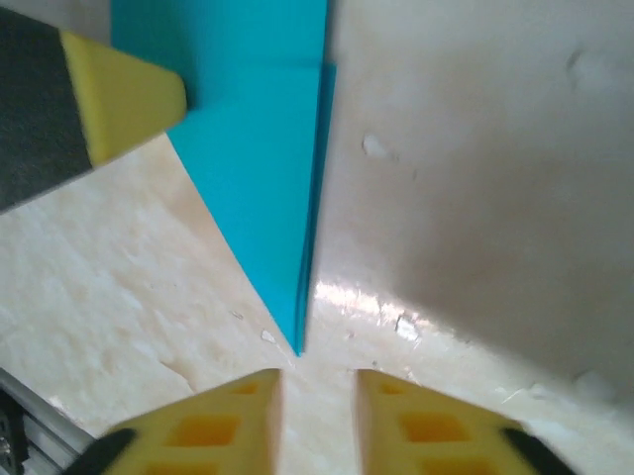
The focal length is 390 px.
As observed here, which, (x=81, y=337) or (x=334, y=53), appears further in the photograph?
(x=81, y=337)

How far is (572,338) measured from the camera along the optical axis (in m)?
0.096

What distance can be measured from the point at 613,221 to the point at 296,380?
0.111 meters

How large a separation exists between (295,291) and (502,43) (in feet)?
0.305

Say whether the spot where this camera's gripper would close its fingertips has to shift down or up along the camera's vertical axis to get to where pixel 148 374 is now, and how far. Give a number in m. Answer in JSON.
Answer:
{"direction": "down", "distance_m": 0.032}

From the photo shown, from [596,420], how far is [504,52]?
9.3 centimetres

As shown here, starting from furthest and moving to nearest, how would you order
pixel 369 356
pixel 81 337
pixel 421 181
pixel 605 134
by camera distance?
pixel 81 337
pixel 369 356
pixel 421 181
pixel 605 134

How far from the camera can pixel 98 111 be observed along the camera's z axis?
0.104 m

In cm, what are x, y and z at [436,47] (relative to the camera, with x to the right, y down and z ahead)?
(3.0, -4.9, 9.7)

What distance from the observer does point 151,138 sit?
0.121m

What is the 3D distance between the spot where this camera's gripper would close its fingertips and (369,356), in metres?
0.038

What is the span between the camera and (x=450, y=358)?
11.3 centimetres

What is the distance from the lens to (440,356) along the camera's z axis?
0.376ft

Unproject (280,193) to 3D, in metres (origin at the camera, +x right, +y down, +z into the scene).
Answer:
(-0.012, -0.016, 0.129)

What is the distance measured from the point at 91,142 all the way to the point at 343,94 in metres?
0.071

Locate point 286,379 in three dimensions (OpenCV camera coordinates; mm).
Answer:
(-12, 53, 148)

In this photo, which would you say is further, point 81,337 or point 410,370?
point 81,337

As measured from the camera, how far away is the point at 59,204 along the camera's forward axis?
0.673 feet

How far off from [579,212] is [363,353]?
0.074 metres

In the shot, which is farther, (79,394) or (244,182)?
(79,394)

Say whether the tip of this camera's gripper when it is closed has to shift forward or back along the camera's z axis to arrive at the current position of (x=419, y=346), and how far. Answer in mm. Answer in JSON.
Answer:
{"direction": "forward", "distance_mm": 24}

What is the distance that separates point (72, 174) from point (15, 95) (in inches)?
0.87

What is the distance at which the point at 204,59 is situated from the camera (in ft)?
0.434

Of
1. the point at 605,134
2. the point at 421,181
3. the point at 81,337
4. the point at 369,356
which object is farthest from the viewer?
the point at 81,337

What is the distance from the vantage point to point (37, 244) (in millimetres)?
228

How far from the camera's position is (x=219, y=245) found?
0.151 m

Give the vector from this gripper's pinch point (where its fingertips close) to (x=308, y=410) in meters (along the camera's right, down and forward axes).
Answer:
(-0.004, 0.028, 0.053)
